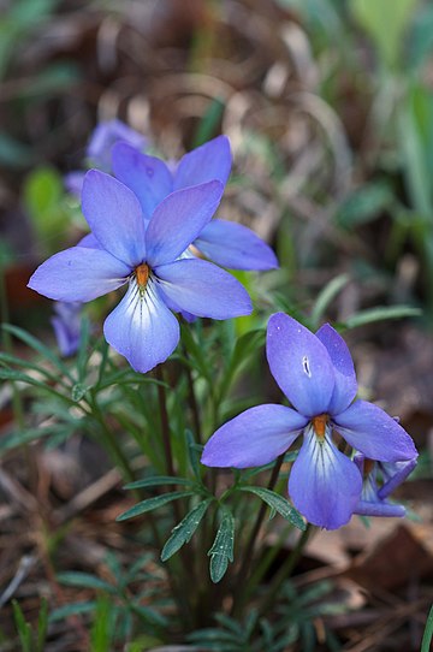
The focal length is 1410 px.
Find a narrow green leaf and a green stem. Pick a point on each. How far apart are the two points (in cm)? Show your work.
Narrow green leaf: at (153, 504), depth ≈ 22.9 cm
Green stem: at (251, 545), depth ≈ 25.0 cm
Difference in the image plane ≈ 1.9 cm
Depth difference = 25.0 − 22.9 = 2.1 cm
Total distance = √(difference in the image plane² + depth difference²) = √(1.9² + 2.1²) = 2.8 cm
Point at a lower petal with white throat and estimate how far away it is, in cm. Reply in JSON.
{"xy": [324, 481], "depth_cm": 21.4}
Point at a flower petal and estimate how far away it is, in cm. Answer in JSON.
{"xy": [254, 437], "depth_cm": 21.2}
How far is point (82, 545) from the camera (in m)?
0.312
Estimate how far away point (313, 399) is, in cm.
21.6
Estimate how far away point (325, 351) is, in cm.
21.6
